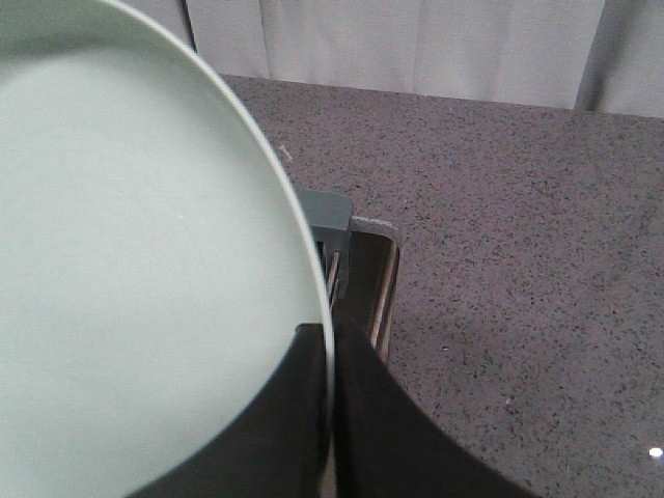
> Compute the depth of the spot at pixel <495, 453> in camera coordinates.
Approximately 10.6 inches.
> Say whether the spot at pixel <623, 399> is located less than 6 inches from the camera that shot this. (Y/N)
N
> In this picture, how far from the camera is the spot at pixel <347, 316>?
Roughly 13.9 inches from the viewpoint.
